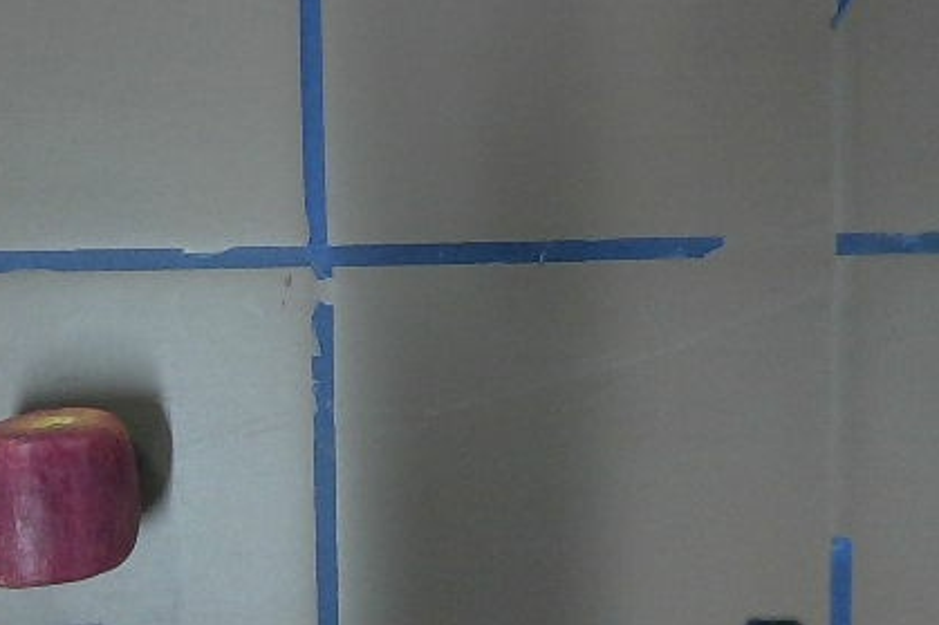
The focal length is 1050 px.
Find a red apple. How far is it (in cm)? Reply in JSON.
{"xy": [50, 505], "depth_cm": 42.9}
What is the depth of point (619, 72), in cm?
47.0
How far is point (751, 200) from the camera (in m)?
0.474
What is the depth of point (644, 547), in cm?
48.8
